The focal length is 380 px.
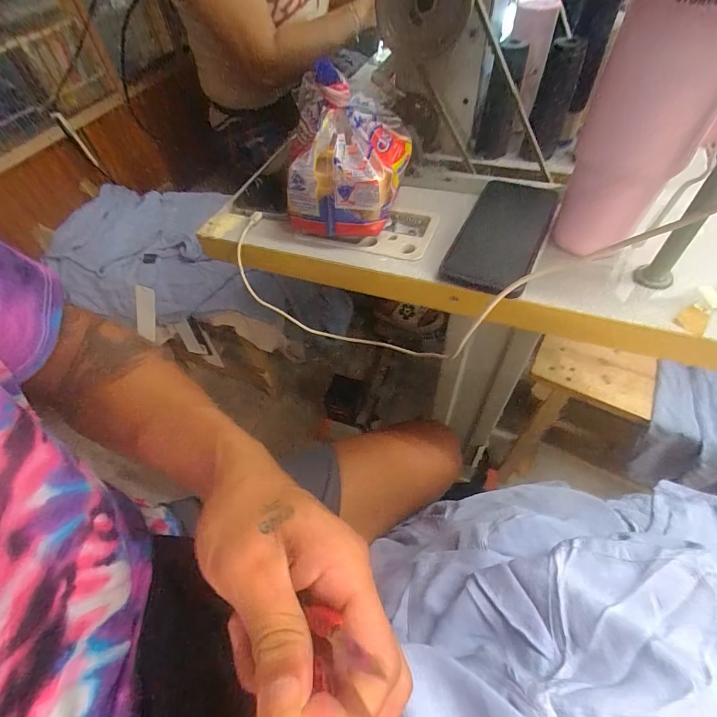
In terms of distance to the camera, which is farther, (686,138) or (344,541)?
(686,138)

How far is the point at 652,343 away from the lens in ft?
1.080

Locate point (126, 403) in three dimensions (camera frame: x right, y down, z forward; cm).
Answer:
(-17.1, 3.3, 28.2)

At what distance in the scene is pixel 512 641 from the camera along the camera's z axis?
9.47 inches

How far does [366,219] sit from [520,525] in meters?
0.311

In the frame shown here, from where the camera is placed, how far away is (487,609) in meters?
0.260

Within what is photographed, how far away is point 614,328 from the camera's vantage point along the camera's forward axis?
13.19 inches

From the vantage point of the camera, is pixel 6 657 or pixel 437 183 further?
pixel 437 183

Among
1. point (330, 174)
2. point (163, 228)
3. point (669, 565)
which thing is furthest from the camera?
point (163, 228)

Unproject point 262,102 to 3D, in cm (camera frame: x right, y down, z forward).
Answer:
(-20.1, -53.4, 79.5)

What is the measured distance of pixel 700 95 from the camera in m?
0.252

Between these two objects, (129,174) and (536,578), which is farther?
(129,174)

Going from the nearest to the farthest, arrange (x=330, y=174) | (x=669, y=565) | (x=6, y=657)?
(x=6, y=657)
(x=669, y=565)
(x=330, y=174)

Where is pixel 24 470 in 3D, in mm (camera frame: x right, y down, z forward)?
(-198, 66, 226)

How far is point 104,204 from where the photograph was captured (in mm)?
846

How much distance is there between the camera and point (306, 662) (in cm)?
15.1

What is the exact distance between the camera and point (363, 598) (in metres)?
0.164

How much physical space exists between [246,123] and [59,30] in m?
0.341

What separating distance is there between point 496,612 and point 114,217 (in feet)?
3.298

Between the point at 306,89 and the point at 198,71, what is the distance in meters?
0.631

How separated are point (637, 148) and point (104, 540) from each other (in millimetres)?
493

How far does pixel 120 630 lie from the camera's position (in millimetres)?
278

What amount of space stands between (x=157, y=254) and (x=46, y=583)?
69.0 centimetres
